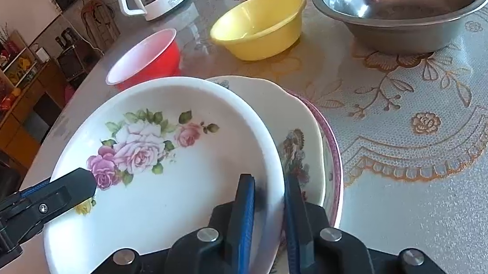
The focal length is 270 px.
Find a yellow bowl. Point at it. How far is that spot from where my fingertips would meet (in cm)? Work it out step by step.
Where the fingertips would meet: at (269, 184), depth ~ 12.9 cm
Yellow bowl: at (250, 23), depth ~ 33.3 cm
Ahead = object depth - fingertip depth = 33.3 - 12.9 = 20.4 cm
Right of the fingertips ~ -2.3 cm
Down from the fingertips ~ -14.6 cm
Straight-line distance = sqrt(ahead**2 + right**2 + down**2) = sqrt(20.4**2 + (-2.3)**2 + (-14.6)**2) = 25.2 cm
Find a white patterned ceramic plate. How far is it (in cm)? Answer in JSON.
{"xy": [166, 151], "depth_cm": 16.4}
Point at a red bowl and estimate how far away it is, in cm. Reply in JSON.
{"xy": [154, 47], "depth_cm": 36.3}
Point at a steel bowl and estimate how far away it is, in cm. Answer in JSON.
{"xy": [400, 3], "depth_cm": 25.2}
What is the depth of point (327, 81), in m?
0.233
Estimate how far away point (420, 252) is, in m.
0.064
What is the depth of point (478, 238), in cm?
10.0
